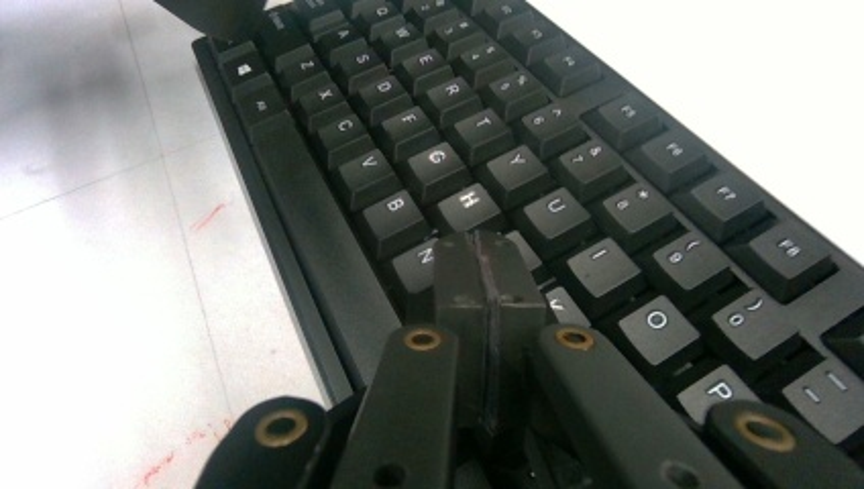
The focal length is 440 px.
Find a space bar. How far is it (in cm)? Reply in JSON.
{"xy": [357, 312], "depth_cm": 11.2}
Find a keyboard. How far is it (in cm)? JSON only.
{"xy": [426, 119], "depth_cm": 14.2}
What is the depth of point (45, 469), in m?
0.114
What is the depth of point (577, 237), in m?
0.115
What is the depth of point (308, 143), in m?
0.148
